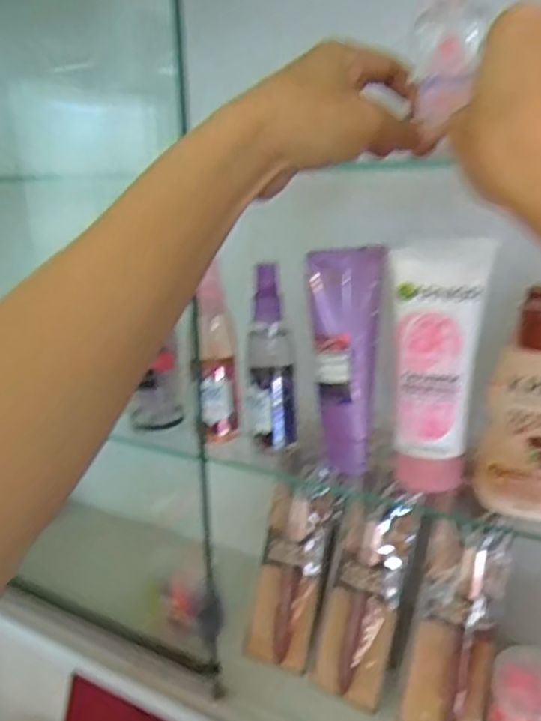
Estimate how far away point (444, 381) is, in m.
0.349
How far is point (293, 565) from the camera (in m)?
0.492
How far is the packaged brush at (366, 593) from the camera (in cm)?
47.7
